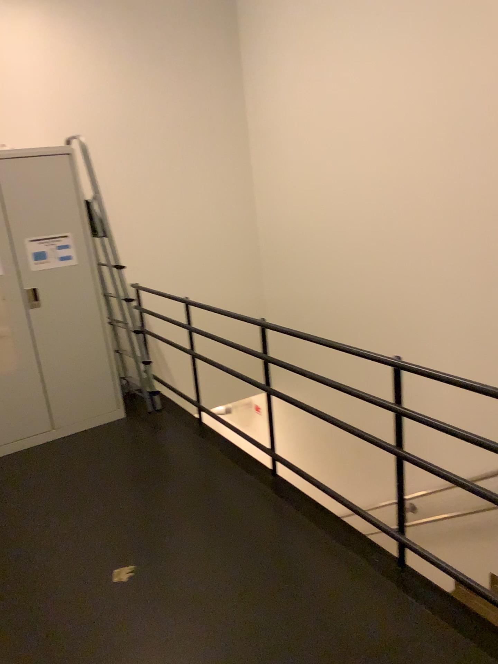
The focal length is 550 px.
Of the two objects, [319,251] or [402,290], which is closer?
[402,290]

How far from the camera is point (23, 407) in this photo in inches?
144

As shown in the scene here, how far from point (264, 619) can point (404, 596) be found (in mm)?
536

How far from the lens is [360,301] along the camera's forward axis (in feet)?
12.9

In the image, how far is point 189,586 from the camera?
2234 mm

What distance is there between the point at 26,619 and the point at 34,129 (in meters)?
3.16

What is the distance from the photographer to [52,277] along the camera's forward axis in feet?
11.9

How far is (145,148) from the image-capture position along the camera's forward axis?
434cm

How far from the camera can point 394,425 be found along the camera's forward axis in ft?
6.72

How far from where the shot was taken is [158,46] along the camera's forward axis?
4.26 m

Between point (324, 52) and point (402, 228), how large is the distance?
1.37 m

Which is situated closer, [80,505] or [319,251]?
[80,505]

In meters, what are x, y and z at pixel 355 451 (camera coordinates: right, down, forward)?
(0.87, 1.02, 4.43)

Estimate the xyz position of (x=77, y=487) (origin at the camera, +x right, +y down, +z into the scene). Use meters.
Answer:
(-0.95, 0.91, 3.08)

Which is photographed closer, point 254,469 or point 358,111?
point 254,469

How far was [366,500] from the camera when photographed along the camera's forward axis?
4.05 m

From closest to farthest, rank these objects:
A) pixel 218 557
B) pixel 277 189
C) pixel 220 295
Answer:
1. pixel 218 557
2. pixel 277 189
3. pixel 220 295

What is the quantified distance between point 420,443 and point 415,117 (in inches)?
80.1

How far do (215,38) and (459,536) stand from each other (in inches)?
164

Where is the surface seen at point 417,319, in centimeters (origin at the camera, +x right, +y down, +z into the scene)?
(108, -4, 351)

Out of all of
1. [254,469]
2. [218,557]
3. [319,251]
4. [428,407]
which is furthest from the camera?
[319,251]

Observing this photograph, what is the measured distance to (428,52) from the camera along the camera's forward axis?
304 centimetres

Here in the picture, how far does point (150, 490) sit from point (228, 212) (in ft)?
8.74
